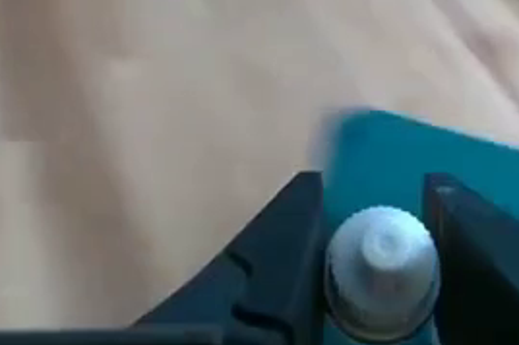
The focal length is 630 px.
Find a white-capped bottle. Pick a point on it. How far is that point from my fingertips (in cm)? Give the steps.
Where the fingertips would meet: pixel (381, 196), depth ≈ 10.9 cm
White-capped bottle: pixel (384, 276), depth ≈ 8.8 cm
Forward = object depth - fingertip depth = 8.8 - 10.9 = -2.1 cm
Right of the fingertips ≈ -0.2 cm
Down from the fingertips ≈ 0.8 cm
Distance = sqrt(forward^2 + right^2 + down^2) = sqrt((-2.1)^2 + (-0.2)^2 + 0.8^2) = 2.3 cm
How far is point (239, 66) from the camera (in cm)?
35.2
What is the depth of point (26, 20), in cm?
34.6
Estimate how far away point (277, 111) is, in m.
0.333
